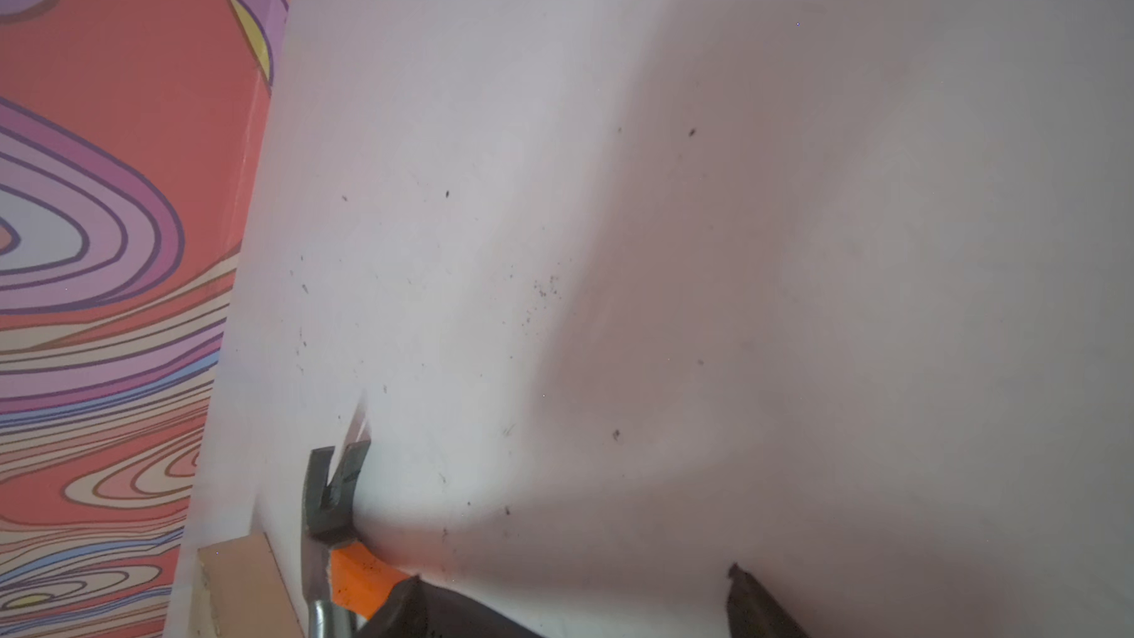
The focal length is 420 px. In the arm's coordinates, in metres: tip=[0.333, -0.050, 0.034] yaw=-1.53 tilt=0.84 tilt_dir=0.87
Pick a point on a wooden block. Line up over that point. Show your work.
Wooden block: pixel (245, 631)
Going straight down, the gripper lands at: (642, 563)
Offset right in the picture ~ -0.273 m
Offset up in the picture ~ -0.100 m
Picture right, in the arm's axes = (cos(yaw), sin(yaw)) = (cos(-1.53), sin(-1.53)) = (0.041, -0.999)
Picture up, in the arm's axes = (-sin(yaw), cos(yaw)) = (0.999, 0.041)
Move = offset right * picture right + offset up * picture up = -0.273 * (0.041, -0.999) + (-0.100) * (0.999, 0.041) = (-0.111, 0.269) m
Goal = tip + move = (0.333, -0.050) + (-0.111, 0.269) = (0.222, 0.219) m
Length of the move = sqrt((-0.111)**2 + 0.269**2) = 0.291 m
Lined up already (within 0.02 m)? 0.291 >= 0.02, so no
